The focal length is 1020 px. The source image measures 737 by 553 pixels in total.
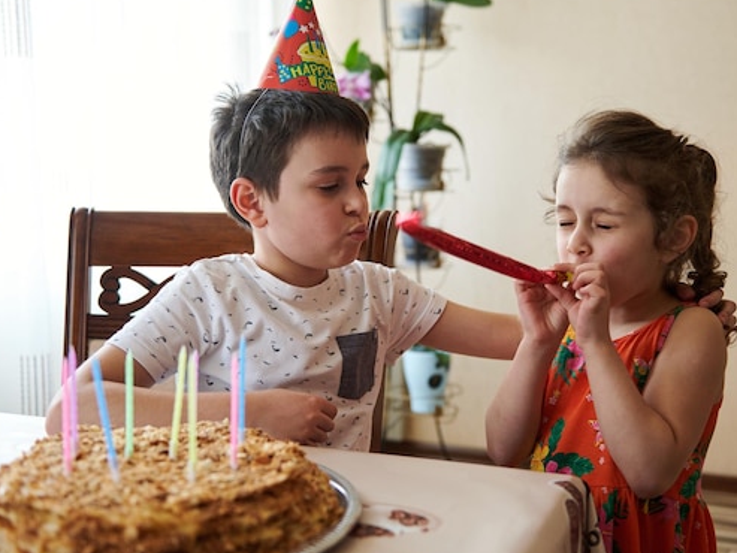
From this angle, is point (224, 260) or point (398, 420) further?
point (398, 420)

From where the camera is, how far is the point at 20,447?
3.40ft

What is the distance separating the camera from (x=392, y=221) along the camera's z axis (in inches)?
56.7

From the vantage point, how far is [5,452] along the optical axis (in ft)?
3.34

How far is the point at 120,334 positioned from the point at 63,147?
1.11m

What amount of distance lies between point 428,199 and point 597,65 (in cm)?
69

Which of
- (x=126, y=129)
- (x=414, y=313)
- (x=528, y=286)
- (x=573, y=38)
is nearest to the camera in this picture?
(x=528, y=286)

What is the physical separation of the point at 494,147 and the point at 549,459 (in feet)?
7.00

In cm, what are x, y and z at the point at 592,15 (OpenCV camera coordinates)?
(69, -81, 312)

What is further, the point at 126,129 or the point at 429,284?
the point at 429,284

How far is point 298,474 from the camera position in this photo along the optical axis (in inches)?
29.1

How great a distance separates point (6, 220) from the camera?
7.01 feet

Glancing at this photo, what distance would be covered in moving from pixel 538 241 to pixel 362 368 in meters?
1.95

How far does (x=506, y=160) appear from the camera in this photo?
327 centimetres

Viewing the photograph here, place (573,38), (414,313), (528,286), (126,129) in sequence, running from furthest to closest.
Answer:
(573,38), (126,129), (414,313), (528,286)

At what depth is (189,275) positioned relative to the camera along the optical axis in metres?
1.34

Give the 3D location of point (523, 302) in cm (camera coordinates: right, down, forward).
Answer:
(19, 3, 125)

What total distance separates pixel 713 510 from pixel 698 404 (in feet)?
6.61

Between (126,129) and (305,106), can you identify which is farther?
(126,129)

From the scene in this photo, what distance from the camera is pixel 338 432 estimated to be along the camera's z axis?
134 cm

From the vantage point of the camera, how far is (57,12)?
220cm

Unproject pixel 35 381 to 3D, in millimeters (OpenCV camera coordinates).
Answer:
(-709, 224, 2194)

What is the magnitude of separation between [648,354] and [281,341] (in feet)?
1.52
